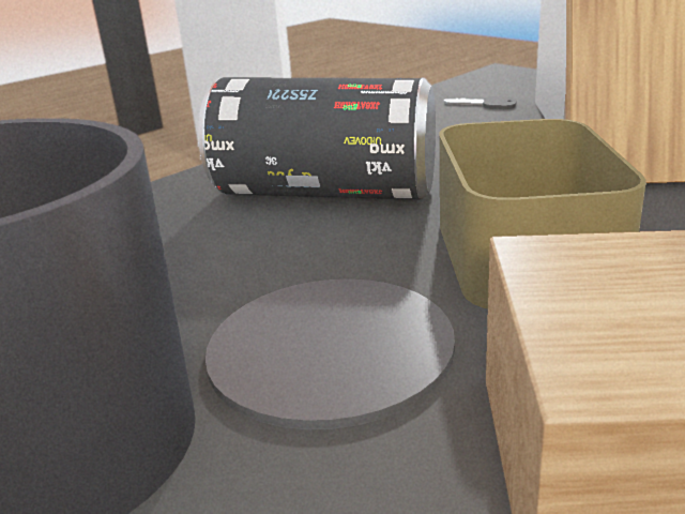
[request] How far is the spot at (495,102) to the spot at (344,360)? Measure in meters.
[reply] approx. 0.36 meters
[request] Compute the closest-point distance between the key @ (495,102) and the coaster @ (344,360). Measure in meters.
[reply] approx. 0.29 meters
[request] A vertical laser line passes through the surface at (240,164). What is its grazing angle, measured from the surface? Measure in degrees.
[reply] approx. 8°
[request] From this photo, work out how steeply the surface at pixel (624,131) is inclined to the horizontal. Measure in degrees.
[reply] approx. 71°
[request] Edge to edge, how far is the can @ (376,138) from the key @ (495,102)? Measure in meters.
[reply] approx. 0.15 meters
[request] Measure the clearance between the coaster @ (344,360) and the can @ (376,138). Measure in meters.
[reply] approx. 0.08 meters
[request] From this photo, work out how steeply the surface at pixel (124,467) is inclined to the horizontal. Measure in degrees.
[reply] approx. 89°
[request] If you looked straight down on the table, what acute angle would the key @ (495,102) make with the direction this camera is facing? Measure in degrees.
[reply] approx. 73°
